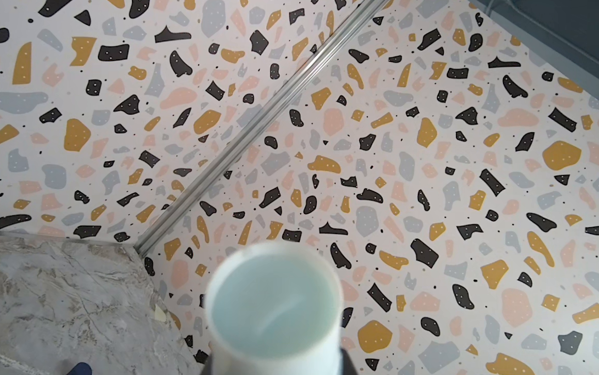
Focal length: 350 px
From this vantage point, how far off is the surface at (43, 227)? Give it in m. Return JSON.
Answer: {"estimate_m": 0.608}
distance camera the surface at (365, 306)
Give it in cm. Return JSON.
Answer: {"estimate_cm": 72.4}
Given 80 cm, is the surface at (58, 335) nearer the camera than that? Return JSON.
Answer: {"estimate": true}
